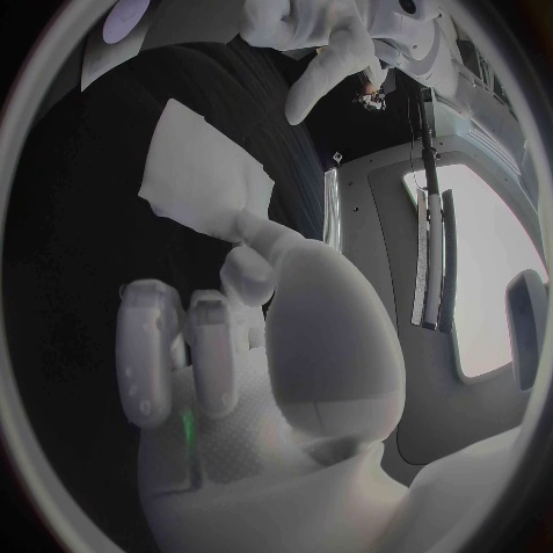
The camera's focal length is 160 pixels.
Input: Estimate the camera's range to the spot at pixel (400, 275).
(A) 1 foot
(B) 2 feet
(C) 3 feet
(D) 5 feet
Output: (D) 5 feet
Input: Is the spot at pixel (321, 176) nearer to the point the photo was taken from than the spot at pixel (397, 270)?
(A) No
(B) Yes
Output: (A) No
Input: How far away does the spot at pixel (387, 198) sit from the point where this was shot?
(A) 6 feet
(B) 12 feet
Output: (A) 6 feet
